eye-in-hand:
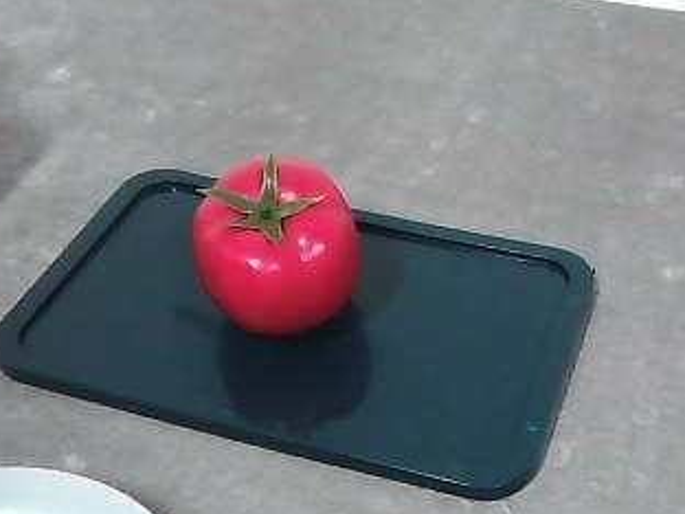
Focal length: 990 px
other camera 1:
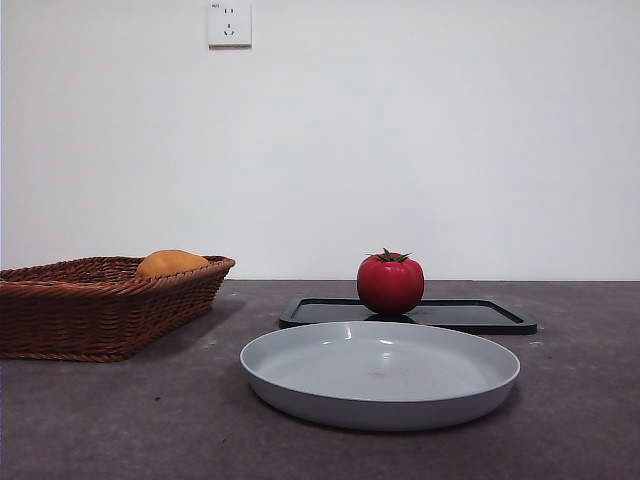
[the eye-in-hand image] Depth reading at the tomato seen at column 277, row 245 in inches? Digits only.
17.1
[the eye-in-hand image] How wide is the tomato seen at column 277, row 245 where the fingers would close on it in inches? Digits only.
2.9
